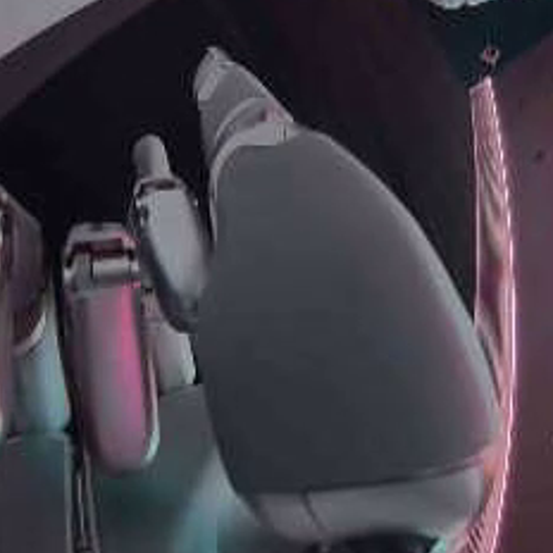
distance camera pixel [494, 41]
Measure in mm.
about 2046 mm
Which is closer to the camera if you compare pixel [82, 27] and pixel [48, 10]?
pixel [48, 10]
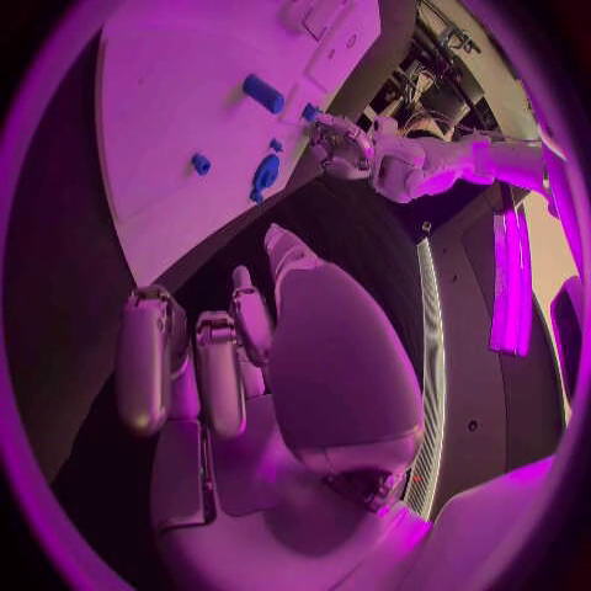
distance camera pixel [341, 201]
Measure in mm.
about 1381 mm
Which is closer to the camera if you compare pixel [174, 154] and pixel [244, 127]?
pixel [174, 154]
